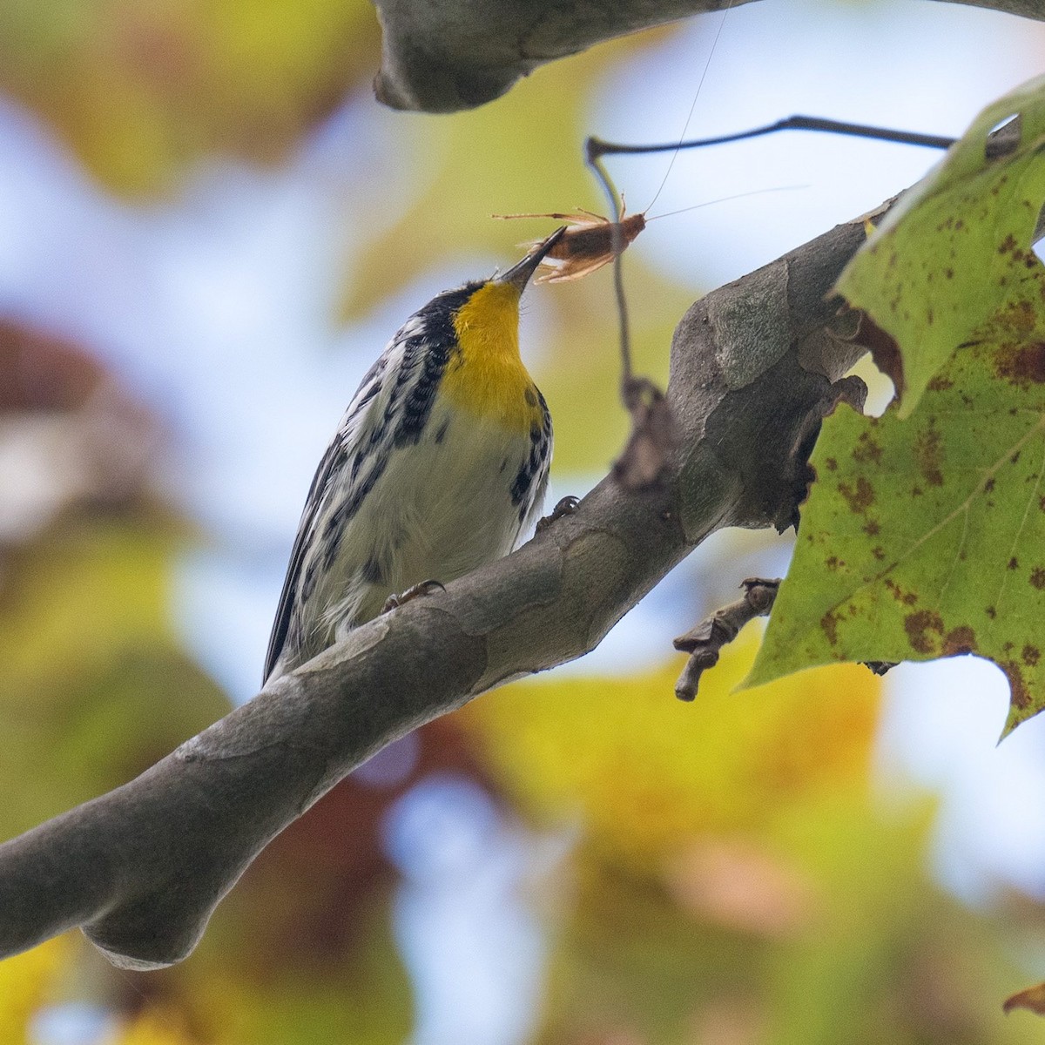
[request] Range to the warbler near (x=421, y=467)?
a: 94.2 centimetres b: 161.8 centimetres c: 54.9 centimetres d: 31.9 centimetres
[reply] d
